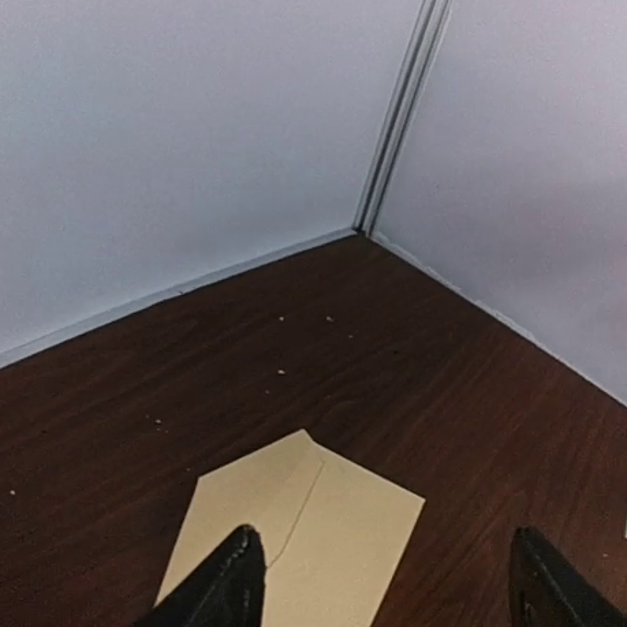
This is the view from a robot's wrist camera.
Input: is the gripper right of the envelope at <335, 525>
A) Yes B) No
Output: A
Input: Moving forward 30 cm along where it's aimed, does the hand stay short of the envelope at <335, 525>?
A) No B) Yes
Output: A
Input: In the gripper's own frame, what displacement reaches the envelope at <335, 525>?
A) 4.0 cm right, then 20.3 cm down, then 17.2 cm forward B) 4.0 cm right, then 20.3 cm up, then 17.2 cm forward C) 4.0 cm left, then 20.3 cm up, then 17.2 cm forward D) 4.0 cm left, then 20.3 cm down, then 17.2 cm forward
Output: D
